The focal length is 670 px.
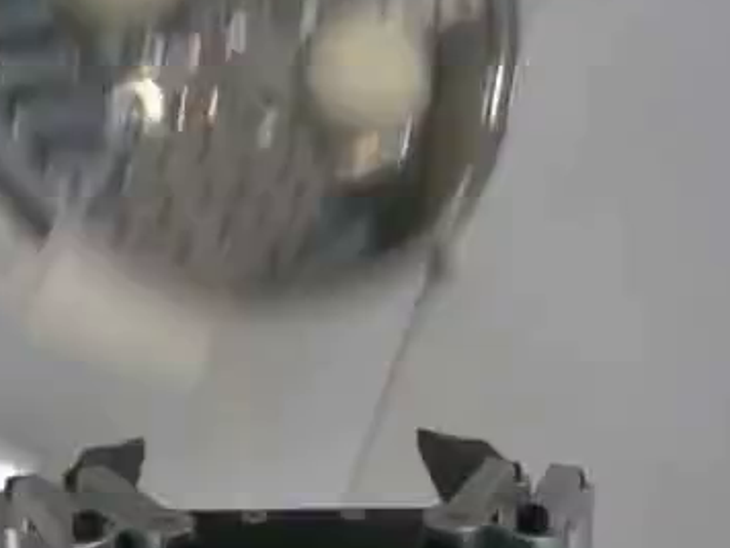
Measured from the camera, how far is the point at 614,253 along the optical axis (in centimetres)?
53.0

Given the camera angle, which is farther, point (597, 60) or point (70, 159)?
point (597, 60)

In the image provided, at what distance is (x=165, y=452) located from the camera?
18.58 inches

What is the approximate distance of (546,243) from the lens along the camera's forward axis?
57.6 cm

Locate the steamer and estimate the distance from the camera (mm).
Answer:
(456, 118), 384 mm

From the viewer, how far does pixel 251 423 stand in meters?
0.52

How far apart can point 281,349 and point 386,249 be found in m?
0.21

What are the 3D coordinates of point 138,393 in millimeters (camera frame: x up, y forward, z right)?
(-86, 461, -163)

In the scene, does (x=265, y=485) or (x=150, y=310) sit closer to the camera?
(x=150, y=310)

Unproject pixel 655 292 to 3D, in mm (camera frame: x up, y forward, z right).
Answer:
(-13, 490, 194)

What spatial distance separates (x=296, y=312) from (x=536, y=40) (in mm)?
385

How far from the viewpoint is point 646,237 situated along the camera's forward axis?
51.9 cm

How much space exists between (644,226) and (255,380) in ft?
1.02

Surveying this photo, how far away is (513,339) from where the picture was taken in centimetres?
54.3

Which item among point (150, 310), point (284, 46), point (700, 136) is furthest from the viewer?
point (700, 136)

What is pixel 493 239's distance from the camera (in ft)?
2.00

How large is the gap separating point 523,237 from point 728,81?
179 millimetres

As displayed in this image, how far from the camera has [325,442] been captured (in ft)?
1.84
